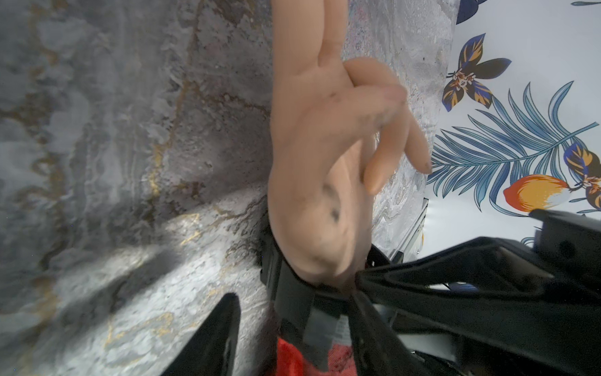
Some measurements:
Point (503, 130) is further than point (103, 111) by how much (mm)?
388 mm.

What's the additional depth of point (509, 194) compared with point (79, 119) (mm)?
419 mm.

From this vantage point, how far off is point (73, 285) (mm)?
75 mm.

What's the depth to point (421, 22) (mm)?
264 mm.

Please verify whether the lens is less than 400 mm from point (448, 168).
No.

